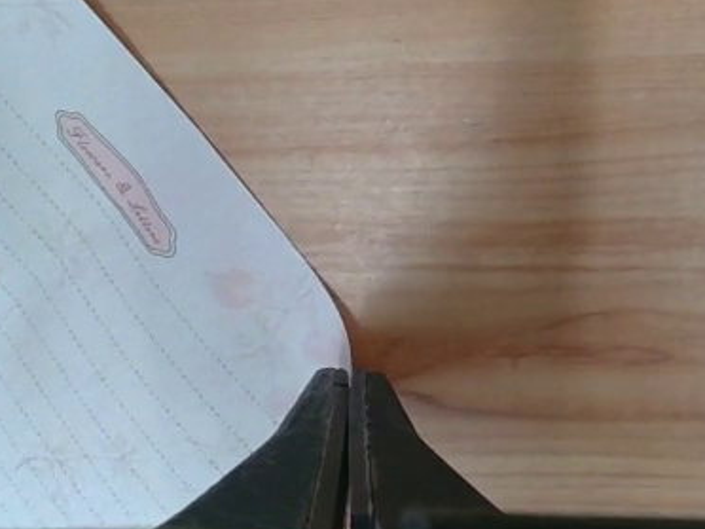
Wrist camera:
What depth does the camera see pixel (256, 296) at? Roughly 15.6 cm.
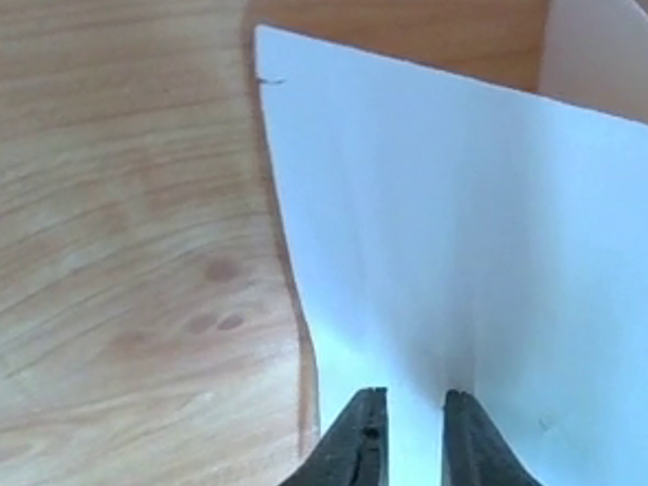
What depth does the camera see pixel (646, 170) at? Roughly 11.0 cm.
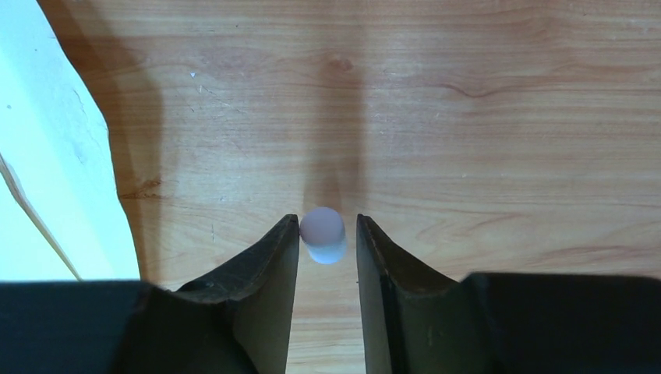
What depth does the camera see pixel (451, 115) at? Roughly 15.2 cm.
